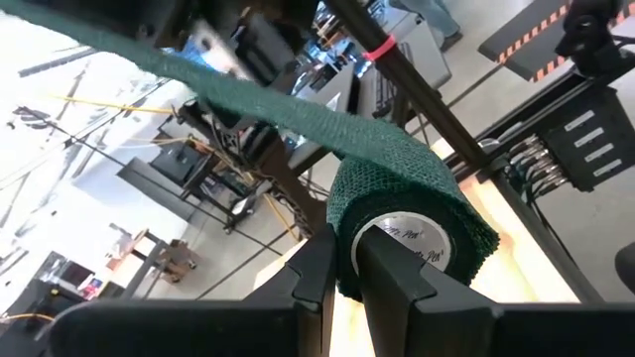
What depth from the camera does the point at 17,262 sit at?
153.00 inches

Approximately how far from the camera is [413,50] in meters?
1.177

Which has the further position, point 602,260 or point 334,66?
point 334,66

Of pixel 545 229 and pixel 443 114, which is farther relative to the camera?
pixel 443 114

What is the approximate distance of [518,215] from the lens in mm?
510

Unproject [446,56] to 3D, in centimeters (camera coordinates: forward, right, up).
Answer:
(316.0, 125.6, 124.3)

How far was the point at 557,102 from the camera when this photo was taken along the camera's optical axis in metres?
0.570

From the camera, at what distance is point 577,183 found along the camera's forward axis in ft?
2.050

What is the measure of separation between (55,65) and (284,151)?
386.0 centimetres

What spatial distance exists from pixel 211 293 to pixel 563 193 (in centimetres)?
344.2

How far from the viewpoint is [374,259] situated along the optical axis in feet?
0.268

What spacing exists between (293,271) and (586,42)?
65.4 centimetres

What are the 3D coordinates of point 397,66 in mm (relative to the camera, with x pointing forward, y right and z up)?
(533, 129, 191)

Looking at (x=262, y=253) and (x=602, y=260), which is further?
(x=262, y=253)

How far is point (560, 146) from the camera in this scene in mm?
588

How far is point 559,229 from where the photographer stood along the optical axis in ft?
4.260

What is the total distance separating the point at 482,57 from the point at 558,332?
10.148 feet

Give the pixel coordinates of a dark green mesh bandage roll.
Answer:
(412, 214)
